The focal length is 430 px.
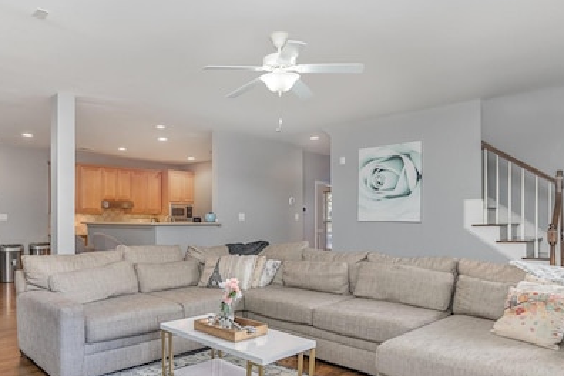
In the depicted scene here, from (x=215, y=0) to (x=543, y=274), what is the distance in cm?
288

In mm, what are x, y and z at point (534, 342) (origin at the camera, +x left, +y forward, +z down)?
(-1441, 2684, 906)

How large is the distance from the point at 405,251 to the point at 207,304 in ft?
10.4

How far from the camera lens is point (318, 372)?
3.39 m

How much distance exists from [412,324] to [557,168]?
3.37 m

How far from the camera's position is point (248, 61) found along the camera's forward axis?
3706 millimetres

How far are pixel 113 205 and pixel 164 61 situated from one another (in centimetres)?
554

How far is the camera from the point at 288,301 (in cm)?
381

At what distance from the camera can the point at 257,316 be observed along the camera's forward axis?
159 inches

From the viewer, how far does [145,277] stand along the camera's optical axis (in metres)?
3.91

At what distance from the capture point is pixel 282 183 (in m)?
7.99

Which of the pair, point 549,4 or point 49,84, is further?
point 49,84

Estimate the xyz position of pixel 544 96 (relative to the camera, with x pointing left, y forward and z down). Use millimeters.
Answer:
(-2965, 5483, -1039)

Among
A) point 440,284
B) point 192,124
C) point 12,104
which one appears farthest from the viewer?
point 192,124

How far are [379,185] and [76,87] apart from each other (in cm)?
409

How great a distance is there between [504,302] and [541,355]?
70cm

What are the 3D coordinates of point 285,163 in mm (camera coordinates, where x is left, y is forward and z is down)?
(-21, 8115, -453)

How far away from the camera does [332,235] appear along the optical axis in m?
6.48

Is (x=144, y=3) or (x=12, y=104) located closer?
(x=144, y=3)

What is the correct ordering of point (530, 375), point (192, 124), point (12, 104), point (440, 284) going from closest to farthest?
point (530, 375)
point (440, 284)
point (12, 104)
point (192, 124)

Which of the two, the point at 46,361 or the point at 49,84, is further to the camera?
the point at 49,84

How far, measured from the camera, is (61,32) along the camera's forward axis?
2.97 m

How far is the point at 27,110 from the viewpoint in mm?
5090
